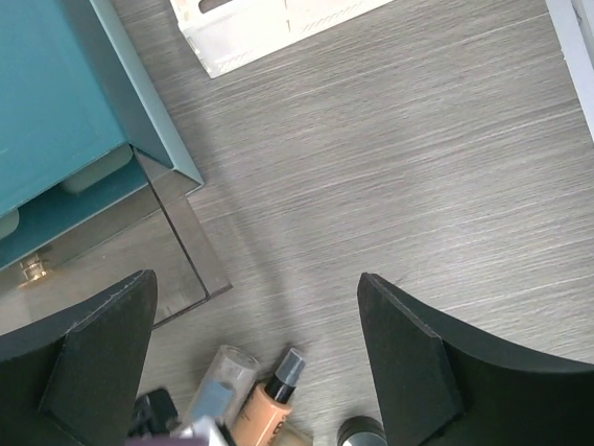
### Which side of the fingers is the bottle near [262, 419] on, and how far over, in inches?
Right 0.1 inches.

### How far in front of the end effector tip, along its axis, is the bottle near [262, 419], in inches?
0.6 inches.

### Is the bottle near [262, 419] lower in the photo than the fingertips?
Yes.

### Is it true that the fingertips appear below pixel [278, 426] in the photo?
No.

